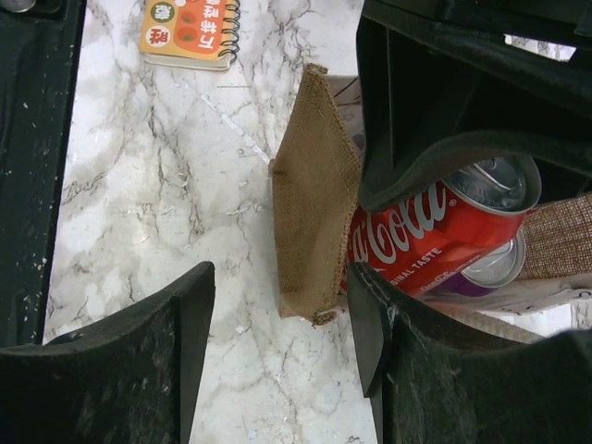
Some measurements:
farther of the spot at pixel 99,417 and the spot at pixel 133,44: The spot at pixel 133,44
the spot at pixel 475,54 camera depth: 0.074 m
the spot at pixel 561,99 vs the spot at pixel 384,102 farther: The spot at pixel 384,102
the spot at pixel 442,97 depth value: 0.107 m
range the spot at pixel 561,99 to the spot at pixel 442,97: 0.052 m
